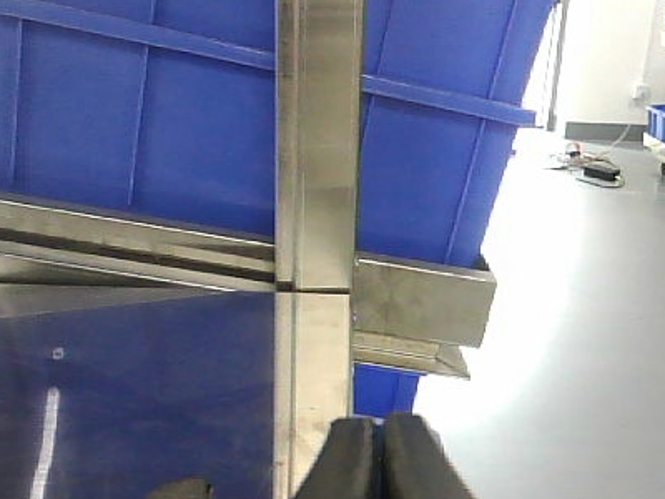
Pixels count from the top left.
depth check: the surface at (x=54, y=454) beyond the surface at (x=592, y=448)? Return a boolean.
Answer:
False
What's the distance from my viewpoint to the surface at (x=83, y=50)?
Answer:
70.1 centimeters.
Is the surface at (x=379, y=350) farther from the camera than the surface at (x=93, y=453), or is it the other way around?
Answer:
The surface at (x=379, y=350).
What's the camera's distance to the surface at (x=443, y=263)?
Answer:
77.3 centimeters.
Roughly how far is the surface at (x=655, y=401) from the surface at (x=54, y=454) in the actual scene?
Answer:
230.4 centimeters.
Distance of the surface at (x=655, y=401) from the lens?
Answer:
241.9 centimeters.
